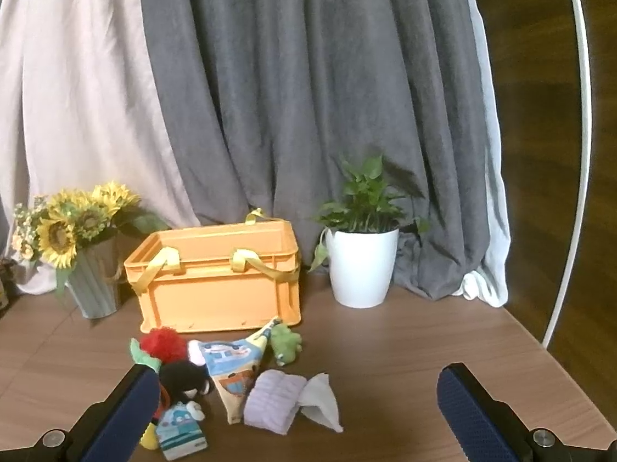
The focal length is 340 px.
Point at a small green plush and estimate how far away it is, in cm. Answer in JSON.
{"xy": [286, 343], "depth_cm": 47.8}
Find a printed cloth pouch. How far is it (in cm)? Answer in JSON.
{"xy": [235, 366], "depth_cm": 43.2}
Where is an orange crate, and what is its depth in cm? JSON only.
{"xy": [219, 281], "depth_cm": 53.5}
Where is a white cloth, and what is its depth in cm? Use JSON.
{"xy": [321, 402], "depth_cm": 36.9}
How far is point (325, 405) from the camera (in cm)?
36.5
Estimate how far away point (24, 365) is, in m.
0.45
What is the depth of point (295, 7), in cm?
49.1
